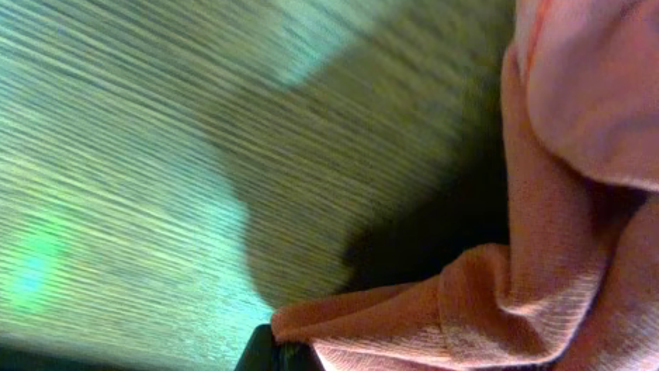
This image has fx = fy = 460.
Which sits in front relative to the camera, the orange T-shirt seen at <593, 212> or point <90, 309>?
Looks like the orange T-shirt seen at <593, 212>.
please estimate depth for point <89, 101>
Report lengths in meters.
It's 0.072 meters away.
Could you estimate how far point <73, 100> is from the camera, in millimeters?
Roughly 71 millimeters from the viewpoint.
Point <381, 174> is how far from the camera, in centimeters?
Looks like 9.5 centimeters.
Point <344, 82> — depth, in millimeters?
Looks like 77 millimeters.
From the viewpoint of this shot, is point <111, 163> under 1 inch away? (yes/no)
no
